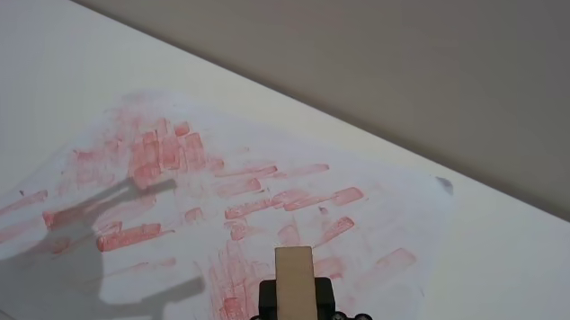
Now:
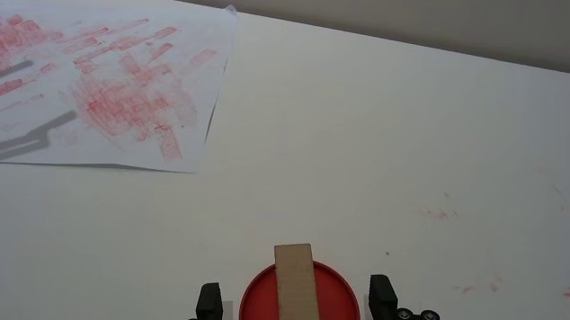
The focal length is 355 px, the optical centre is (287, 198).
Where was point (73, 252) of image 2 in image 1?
out of view
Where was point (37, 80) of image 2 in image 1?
[177, 229]
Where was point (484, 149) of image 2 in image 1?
out of view
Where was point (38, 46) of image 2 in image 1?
[192, 175]
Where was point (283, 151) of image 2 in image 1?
out of view
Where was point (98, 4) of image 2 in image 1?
[273, 129]
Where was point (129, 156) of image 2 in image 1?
out of view
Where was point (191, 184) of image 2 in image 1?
out of view
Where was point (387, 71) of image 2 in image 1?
out of view
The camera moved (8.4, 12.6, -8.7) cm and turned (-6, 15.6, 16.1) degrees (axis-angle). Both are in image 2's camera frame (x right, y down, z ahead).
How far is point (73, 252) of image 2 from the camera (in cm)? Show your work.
In image 1: out of view, so can't triangulate
Depth ~ 21.6 cm
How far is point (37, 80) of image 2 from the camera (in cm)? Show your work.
In image 1: (177, 229)
Lens distortion: small
Corrected for the turn = (177, 229) rotated by (6, -15.6, -16.1) degrees = (71, 241)
Parallax in y = 241 - 80 = 161 px
Pixels from centre = 241 - 198 = 43 px
Depth = (focal length * move down - pixels from centre * move ahead) / parallax = (355 * 12.6 - 43 * (-8.7)) / 161 = (4473 - (-374.1)) / 161 = 4847.1 / 161 = 30.1 cm
